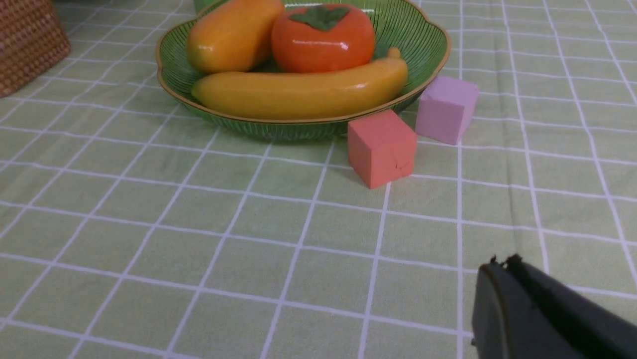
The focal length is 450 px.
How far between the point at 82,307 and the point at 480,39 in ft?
1.386

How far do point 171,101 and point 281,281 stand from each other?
0.725 feet

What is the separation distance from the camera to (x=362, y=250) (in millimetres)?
273

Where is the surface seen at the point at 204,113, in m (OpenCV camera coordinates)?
(-0.091, -0.054, 0.334)

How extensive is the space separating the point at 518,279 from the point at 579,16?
1.654 feet

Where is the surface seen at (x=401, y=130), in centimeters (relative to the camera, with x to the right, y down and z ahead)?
(4.9, -3.8, 30.2)

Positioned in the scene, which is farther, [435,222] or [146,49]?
[146,49]

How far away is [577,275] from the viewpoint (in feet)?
0.836

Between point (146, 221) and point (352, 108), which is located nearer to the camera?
point (146, 221)

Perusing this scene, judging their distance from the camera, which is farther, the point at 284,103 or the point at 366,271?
the point at 284,103

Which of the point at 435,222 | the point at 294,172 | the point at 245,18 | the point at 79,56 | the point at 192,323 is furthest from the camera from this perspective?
the point at 79,56

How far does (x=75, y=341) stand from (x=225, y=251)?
9.0cm

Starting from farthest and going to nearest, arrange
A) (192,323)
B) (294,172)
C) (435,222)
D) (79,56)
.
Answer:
(79,56) > (294,172) > (435,222) > (192,323)

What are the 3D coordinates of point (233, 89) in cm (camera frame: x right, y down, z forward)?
(-7.4, -7.6, 35.1)

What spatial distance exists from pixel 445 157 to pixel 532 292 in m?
0.248

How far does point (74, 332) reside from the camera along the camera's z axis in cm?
24.1

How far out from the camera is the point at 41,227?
0.297 meters

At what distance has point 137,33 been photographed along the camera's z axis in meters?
0.500

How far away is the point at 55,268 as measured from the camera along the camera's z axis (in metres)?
0.272

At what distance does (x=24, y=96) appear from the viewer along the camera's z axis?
1.356 feet

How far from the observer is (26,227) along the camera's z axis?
297 millimetres

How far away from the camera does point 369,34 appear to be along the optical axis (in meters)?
0.374

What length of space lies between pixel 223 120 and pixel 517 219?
21.1cm
